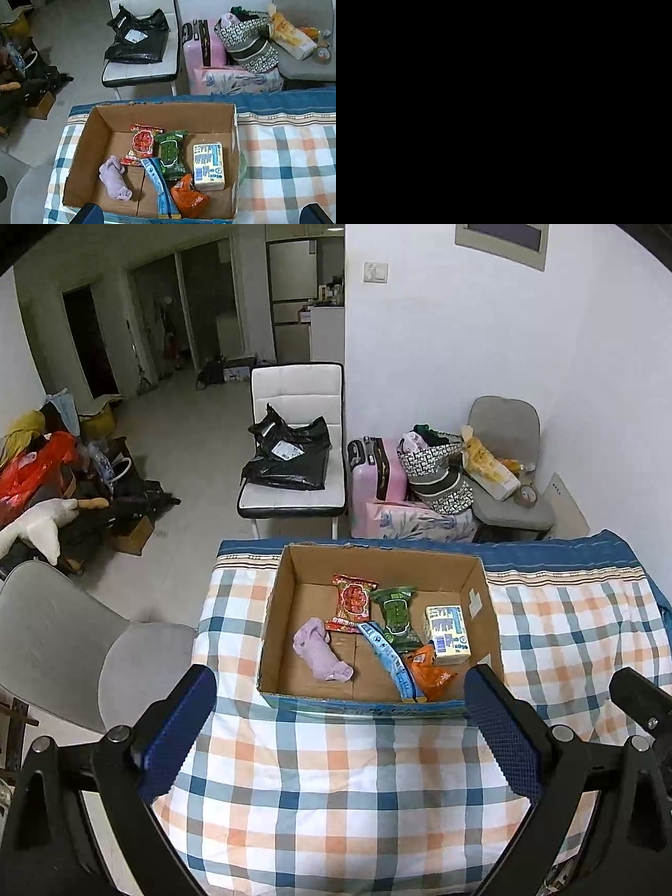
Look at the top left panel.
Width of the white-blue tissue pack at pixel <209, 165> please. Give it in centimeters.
I'd put it at 6.3 centimeters.
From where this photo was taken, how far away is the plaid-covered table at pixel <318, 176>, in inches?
The camera is 19.6 inches from the plaid-covered table at pixel <318, 176>.
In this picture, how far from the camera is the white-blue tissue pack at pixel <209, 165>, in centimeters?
Somewhere near 48.1 centimeters.
